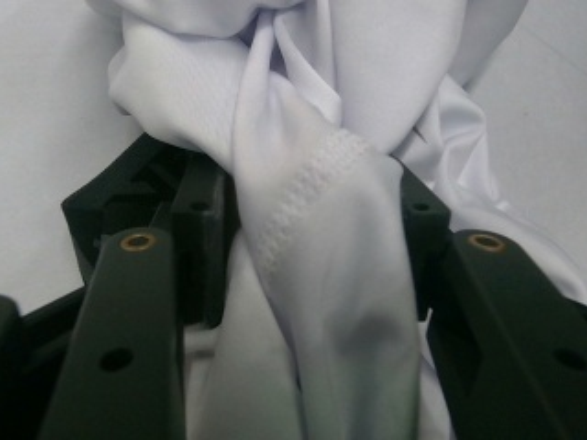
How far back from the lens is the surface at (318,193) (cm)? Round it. It's 8 centimetres away.
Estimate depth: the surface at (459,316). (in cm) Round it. Its depth is about 7 centimetres.
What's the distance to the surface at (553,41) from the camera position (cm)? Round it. The surface at (553,41) sits about 18 centimetres away.
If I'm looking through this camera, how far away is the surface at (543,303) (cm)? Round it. 6 centimetres or so.
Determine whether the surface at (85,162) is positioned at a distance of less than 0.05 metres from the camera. No.
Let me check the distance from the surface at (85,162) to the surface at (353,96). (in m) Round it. Just about 0.09 metres.
